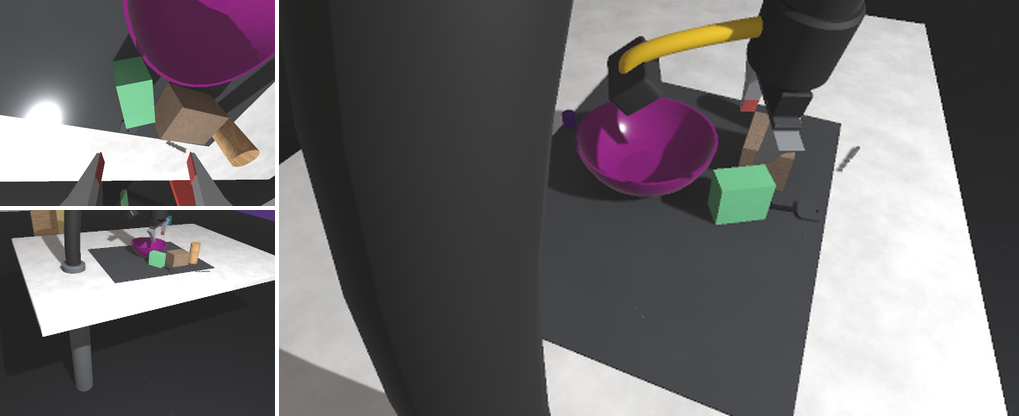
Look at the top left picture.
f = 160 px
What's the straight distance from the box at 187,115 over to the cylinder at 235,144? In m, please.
about 0.088 m
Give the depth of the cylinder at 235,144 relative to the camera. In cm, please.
about 21.8 cm
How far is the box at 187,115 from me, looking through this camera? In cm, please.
about 19.1 cm
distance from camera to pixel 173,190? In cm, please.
about 164.3 cm
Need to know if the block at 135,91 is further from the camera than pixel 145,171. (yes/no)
no
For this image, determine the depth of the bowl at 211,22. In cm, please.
about 17.2 cm
